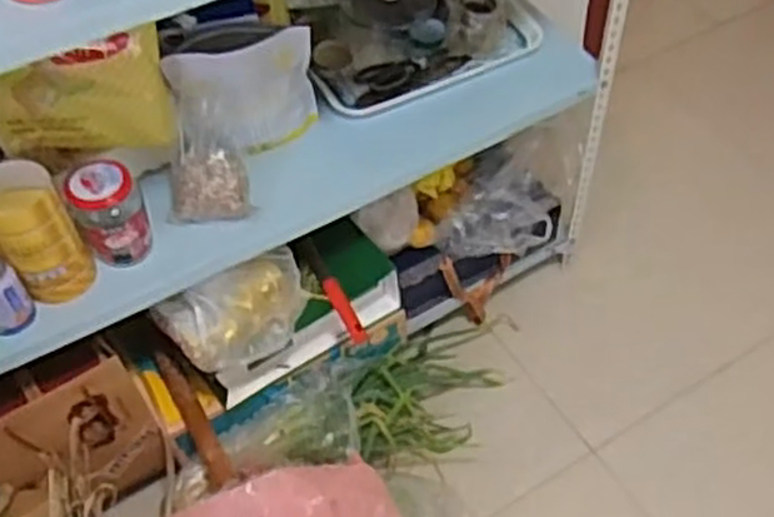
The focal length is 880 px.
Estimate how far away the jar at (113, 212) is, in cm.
118.2
